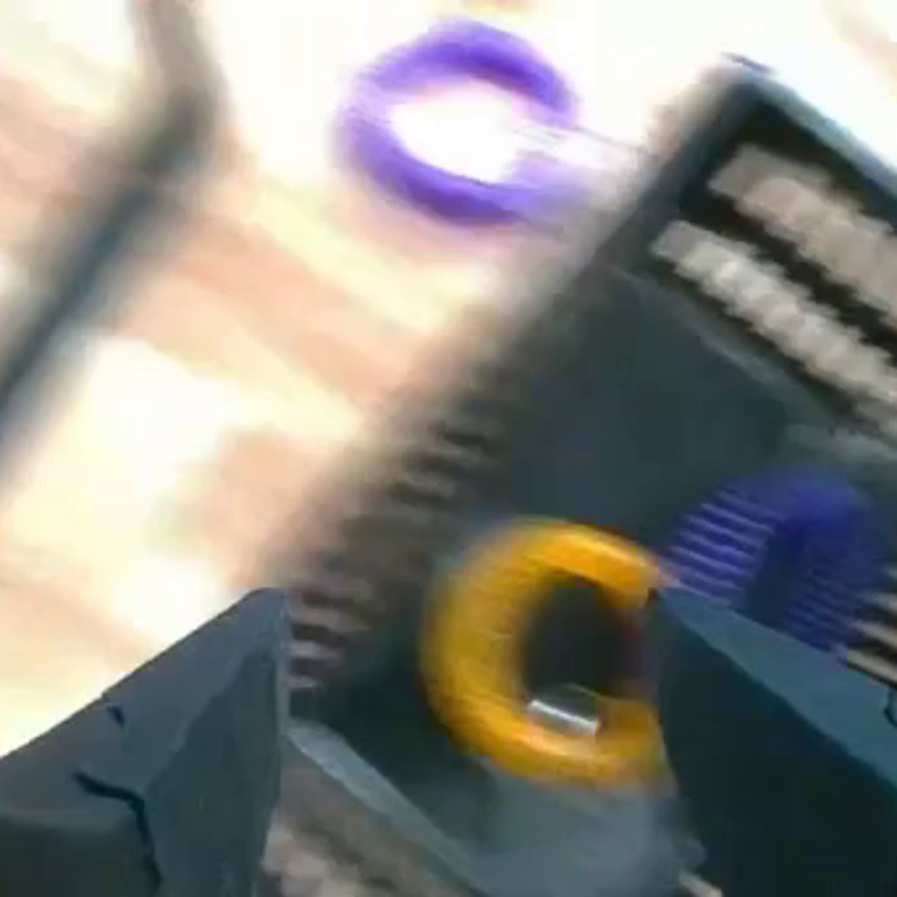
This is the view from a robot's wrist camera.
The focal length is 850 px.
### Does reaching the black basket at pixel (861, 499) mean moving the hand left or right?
Right

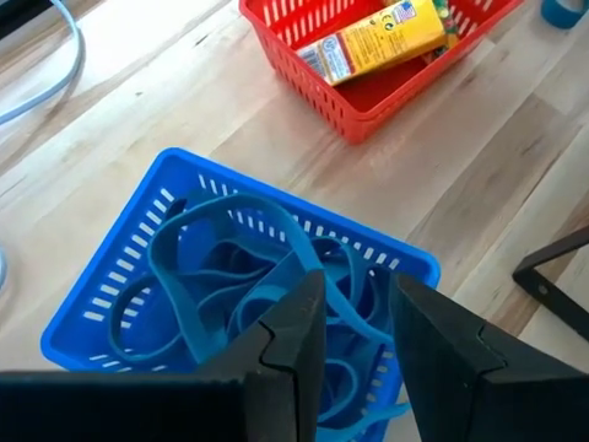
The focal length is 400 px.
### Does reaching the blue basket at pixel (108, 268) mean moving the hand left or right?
Left

